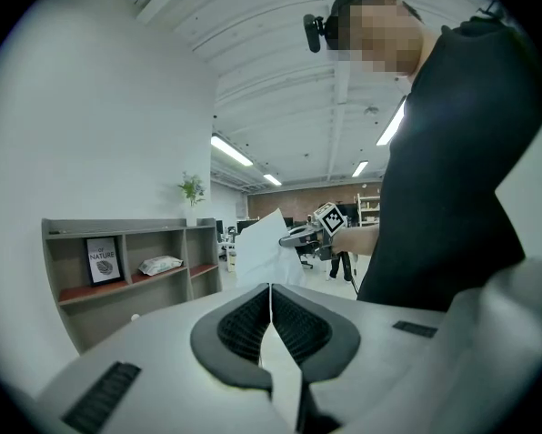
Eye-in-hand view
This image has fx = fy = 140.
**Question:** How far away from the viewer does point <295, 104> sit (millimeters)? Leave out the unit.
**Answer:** 1759

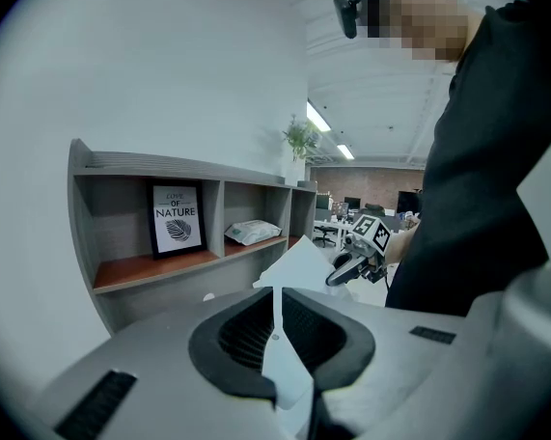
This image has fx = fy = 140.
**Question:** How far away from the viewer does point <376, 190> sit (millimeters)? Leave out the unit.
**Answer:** 4105

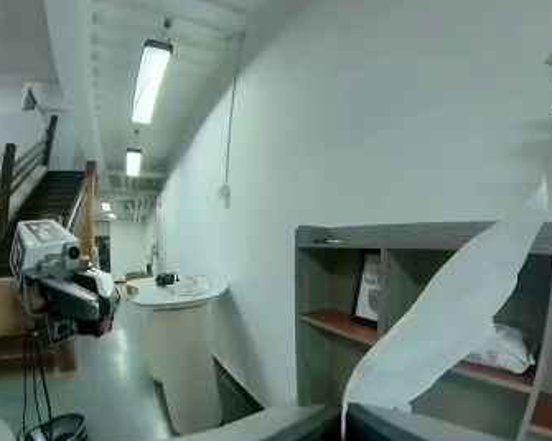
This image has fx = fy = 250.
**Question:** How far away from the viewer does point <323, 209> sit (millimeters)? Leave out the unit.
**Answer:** 830

